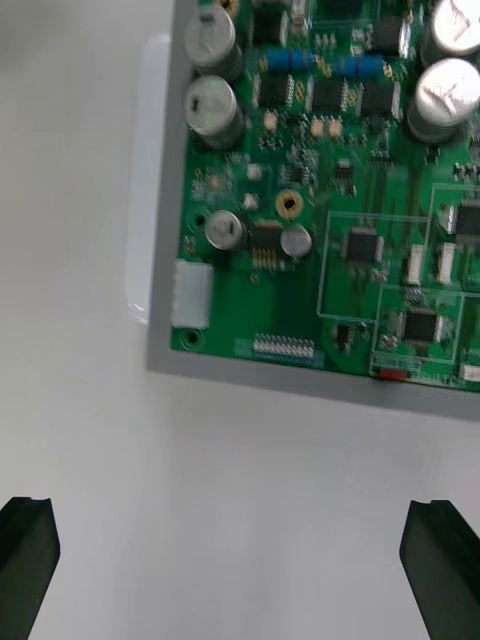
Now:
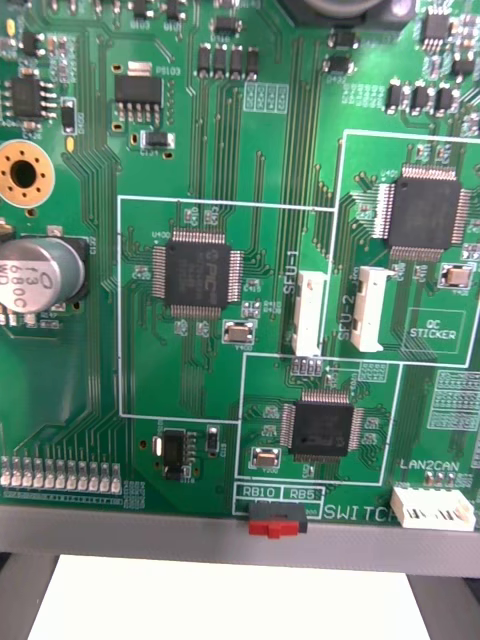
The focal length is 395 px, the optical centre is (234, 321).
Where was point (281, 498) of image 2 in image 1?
[396, 366]
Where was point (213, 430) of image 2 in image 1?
[363, 324]
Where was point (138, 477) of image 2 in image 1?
[322, 349]
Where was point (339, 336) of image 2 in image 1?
[429, 278]
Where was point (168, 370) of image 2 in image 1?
[343, 293]
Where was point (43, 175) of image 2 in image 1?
[298, 204]
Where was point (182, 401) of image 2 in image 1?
[348, 309]
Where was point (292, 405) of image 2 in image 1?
[404, 313]
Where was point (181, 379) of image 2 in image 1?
[349, 297]
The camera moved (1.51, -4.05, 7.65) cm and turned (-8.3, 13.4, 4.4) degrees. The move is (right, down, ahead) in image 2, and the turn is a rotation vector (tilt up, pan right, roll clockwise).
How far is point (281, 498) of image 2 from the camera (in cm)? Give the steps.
Same point in image 1: (396, 366)
Lens distortion: small
Corrected for the turn = (396, 366) rotated by (8.3, -13.4, -4.4) degrees = (296, 299)
Shift in y = 299 − 498 = -199 px
Pixels from centre = 299 − 321 = -22 px
Depth = (focal length × move down − pixels from centre × move ahead) / shift = (395 × (-4.05) − (-22) × 7.65) / (-199) = (-1599.75 − (-168.3)) / (-199) = -1431.45 / (-199) = 7.2 cm
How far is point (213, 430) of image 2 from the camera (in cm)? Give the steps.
Same point in image 1: (363, 324)
Lens distortion: small
Corrected for the turn = (363, 324) rotated by (8.3, -13.4, -4.4) degrees = (265, 261)
Shift in y = 261 − 430 = -169 px
Pixels from centre = 261 − 321 = -60 px
Depth = (focal length × move down − pixels from centre × move ahead) / shift = (395 × (-4.05) − (-60) × 7.65) / (-169) = (-1599.75 − (-459)) / (-169) = -1140.75 / (-169) = 6.8 cm
